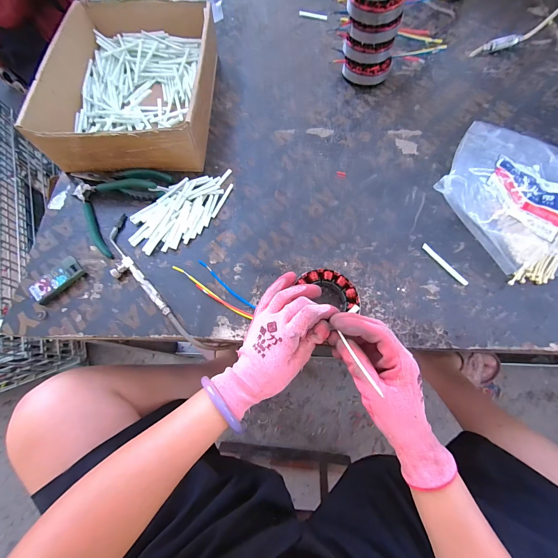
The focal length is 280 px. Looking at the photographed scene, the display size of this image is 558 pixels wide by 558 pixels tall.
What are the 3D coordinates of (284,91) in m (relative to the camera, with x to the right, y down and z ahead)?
(0.009, -0.359, 0.511)

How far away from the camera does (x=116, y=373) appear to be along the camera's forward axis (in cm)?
41.8

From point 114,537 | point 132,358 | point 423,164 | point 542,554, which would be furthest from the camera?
point 132,358

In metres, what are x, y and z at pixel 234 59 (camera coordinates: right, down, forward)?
(-0.092, -0.447, 0.538)

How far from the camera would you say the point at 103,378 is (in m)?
0.396

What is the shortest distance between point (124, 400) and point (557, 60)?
0.957 meters

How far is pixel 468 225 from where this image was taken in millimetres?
361

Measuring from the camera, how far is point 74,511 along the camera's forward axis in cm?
23.3

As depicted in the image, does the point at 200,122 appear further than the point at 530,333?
Yes

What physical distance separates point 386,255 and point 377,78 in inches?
14.62

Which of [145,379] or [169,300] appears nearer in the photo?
[169,300]

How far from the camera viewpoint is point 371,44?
462mm

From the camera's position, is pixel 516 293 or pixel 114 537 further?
pixel 516 293

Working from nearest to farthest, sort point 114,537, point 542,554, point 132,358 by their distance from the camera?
point 114,537
point 542,554
point 132,358

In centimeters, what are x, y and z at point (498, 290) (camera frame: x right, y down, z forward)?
(28.9, 1.3, 38.1)

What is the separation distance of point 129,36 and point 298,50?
1.073ft

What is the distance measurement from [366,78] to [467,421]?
2.128ft

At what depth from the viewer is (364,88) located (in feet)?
1.691

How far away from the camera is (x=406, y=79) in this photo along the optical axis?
0.524 m

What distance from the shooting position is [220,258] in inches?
15.57

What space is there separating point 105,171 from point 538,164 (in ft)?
2.218

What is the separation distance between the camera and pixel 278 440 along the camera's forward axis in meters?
0.825

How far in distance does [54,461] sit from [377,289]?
43.8 centimetres
